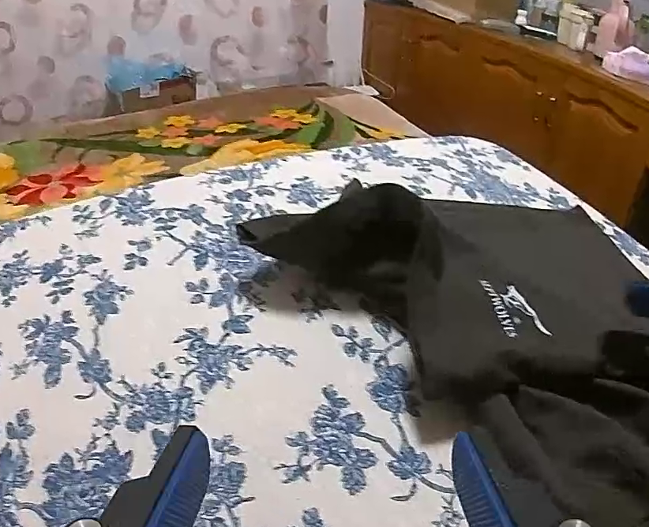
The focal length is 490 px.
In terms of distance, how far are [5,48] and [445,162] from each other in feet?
6.103

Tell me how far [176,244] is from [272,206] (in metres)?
0.079

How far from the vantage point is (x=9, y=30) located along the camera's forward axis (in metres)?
1.445

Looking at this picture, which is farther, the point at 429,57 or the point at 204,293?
the point at 429,57

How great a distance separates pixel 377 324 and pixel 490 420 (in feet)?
0.274

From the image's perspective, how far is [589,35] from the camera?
1397 mm

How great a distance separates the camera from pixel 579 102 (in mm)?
1241

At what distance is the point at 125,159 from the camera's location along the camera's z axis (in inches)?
41.75

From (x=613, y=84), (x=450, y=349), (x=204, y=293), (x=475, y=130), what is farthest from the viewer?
(x=475, y=130)

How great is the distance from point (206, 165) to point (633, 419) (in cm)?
98.1

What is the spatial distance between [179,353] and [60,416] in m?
0.069

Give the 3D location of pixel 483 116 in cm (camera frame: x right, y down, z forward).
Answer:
(55.2, -52.8, 161.2)

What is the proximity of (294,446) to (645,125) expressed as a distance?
4.288 ft

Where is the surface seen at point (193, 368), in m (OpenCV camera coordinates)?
(-0.065, 0.050, 0.231)

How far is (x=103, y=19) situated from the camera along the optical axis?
1.614 meters

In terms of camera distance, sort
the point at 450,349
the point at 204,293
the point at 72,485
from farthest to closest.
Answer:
the point at 204,293
the point at 450,349
the point at 72,485

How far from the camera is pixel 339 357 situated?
0.793 feet

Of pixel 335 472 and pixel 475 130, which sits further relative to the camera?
pixel 475 130

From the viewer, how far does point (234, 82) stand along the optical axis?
1.984 meters

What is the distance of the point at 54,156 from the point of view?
1.085 meters

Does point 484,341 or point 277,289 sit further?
point 277,289

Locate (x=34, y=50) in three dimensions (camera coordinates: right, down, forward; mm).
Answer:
(-1120, -866, 1540)

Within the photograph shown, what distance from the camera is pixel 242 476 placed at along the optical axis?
18.5cm
